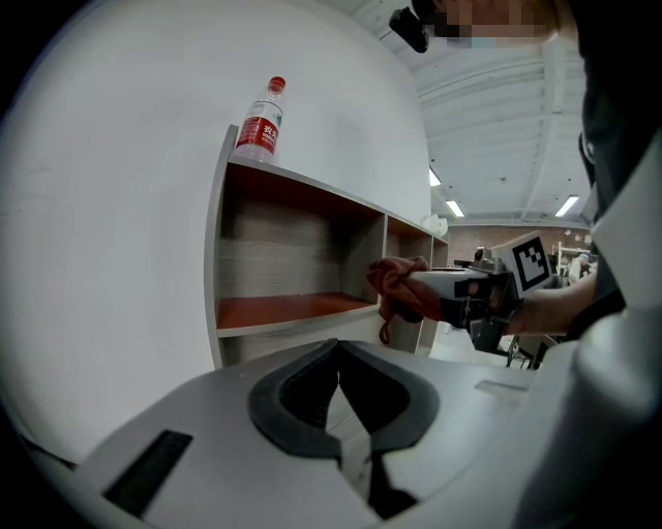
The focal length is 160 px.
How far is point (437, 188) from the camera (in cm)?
313.5
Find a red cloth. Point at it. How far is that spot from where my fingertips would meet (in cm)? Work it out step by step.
Where the fingertips would meet: at (343, 334), depth: about 11.0 cm
Red cloth: at (410, 298), depth: about 18.2 cm
Ahead = object depth - fingertip depth = 18.2 - 11.0 = 7.2 cm
Right of the fingertips: about 8.8 cm
Down from the fingertips: about -1.0 cm
Total distance = sqrt(ahead^2 + right^2 + down^2) = sqrt(7.2^2 + 8.8^2 + (-1.0)^2) = 11.4 cm
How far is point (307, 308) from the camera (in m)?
0.28
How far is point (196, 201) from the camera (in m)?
0.22
